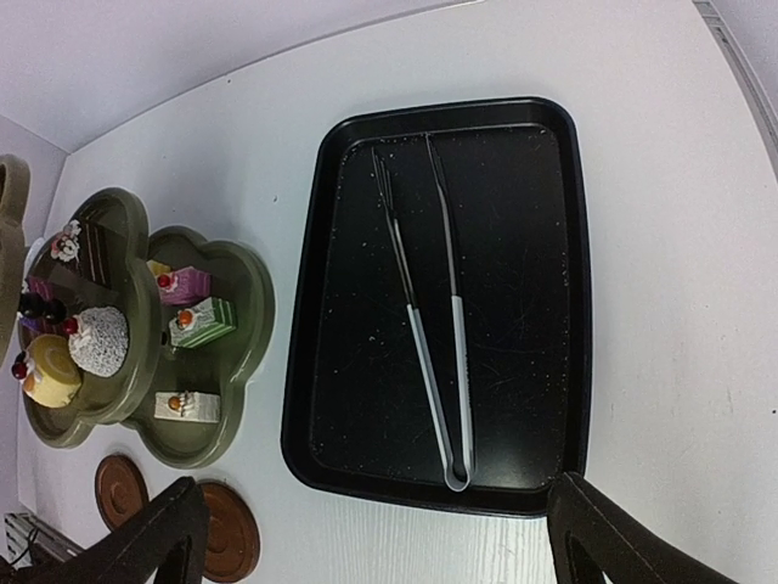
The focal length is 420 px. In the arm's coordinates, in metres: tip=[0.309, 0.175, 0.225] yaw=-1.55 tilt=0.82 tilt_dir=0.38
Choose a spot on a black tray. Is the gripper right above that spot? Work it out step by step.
Black tray: pixel (358, 438)
Going straight down, the gripper lands at: (484, 440)
Offset right in the image ≈ -0.104 m
Offset up in the image ≈ 0.002 m
Image right, in the arm's axes = (cos(yaw), sin(yaw)) = (cos(-1.55), sin(-1.55)) = (0.021, -1.000)
Image up, in the arm's axes = (-sin(yaw), cos(yaw)) = (1.000, 0.021)
Move = offset right × image right + offset up × image up = -0.104 × (0.021, -1.000) + 0.002 × (1.000, 0.021) = (0.000, 0.104) m
Target = tip + move = (0.309, 0.175) + (0.000, 0.104) = (0.309, 0.279) m
Length of the move = √(0.000² + 0.104²) = 0.104 m
Lined up (within 0.02 m)? 0.104 ≥ 0.02, so no
